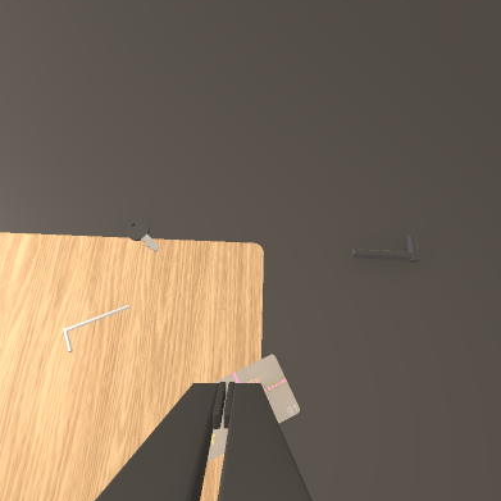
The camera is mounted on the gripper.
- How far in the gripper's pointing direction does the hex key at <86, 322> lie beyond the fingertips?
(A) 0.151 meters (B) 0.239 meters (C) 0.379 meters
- B
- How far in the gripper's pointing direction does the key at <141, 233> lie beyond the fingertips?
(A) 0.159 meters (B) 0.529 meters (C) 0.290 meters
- C
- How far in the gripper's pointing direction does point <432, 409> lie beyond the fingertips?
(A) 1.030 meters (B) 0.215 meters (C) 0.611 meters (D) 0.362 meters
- B
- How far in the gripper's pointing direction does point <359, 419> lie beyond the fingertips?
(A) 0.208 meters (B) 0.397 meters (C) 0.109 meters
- A
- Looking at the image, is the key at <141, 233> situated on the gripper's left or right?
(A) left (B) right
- A
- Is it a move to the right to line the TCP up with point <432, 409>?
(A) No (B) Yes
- B
